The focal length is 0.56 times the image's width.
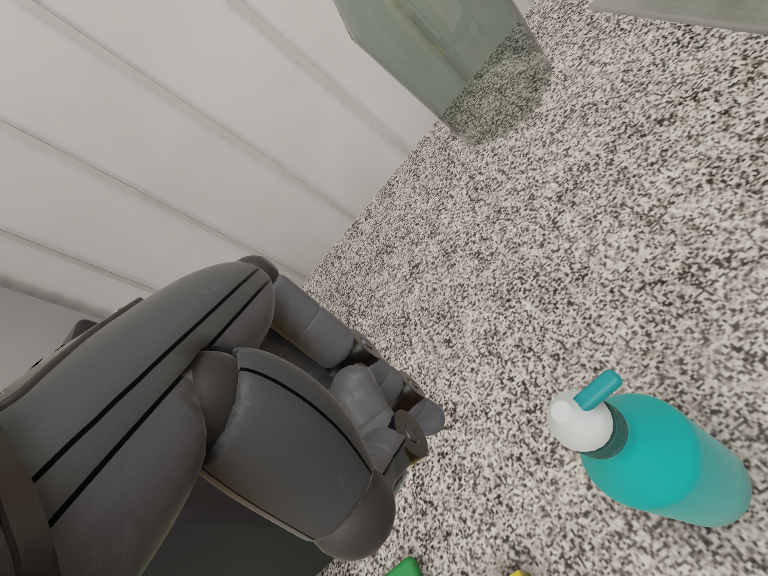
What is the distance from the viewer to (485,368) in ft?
1.797

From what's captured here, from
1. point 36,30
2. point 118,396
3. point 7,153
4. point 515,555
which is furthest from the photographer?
point 7,153

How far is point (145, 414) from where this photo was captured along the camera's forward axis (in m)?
0.063

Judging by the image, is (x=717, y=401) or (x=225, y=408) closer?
(x=225, y=408)

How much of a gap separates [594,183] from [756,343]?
0.830 feet

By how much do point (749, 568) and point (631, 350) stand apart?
18.4 centimetres

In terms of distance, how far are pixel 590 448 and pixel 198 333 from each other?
19.8cm

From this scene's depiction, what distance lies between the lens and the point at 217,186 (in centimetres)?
111.7

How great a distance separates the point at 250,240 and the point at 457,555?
97.8 cm

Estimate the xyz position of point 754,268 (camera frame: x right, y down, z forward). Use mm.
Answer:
(329, -17, 391)

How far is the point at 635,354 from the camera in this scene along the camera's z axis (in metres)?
0.432

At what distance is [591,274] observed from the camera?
498 mm

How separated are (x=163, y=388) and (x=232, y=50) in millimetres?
1081

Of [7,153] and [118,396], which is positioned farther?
[7,153]

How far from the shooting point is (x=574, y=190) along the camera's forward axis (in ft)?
1.838

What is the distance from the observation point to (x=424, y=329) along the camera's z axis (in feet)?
2.131

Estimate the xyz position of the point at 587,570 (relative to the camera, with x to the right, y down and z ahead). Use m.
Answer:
(0.179, 0.249, 0.389)

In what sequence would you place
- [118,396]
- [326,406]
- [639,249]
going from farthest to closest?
[639,249]
[326,406]
[118,396]

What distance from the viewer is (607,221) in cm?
51.0

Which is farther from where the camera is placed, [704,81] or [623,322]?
[704,81]

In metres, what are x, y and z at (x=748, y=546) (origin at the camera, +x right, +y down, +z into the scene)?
(0.268, 0.190, 0.324)

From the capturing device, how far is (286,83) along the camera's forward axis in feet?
3.389

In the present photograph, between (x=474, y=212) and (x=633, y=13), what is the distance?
340 mm
